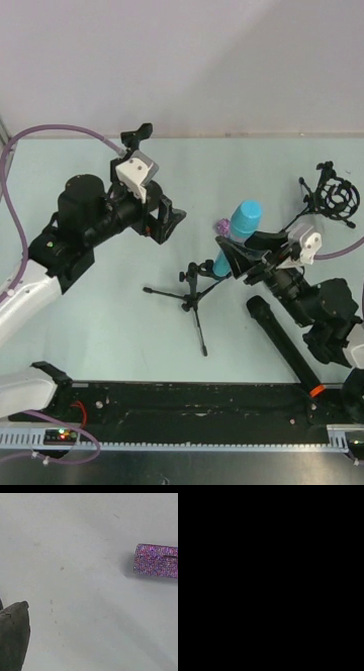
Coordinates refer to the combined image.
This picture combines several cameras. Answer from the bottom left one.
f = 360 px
Q1. Which of these two is further from the camera: pixel <175, 658>, pixel <29, 548>?
A1. pixel <29, 548>

Q2. How far is pixel <49, 504> from me, looking through this camera?
A2. about 517 mm

Q3. Estimate how far from the lens pixel <93, 606> is.
A3. about 443 mm

Q4. distance camera pixel <144, 600>
A4. about 437 mm

Q5. how far between pixel <6, 502> and pixel <175, 658>
A5. about 317 mm

Q6. Am I right that pixel <6, 502> is closer to the camera than pixel <80, 621>, or not?
A6. no

Q7. How far does pixel <80, 621> sit from pixel <93, 606>?
A7. about 24 mm

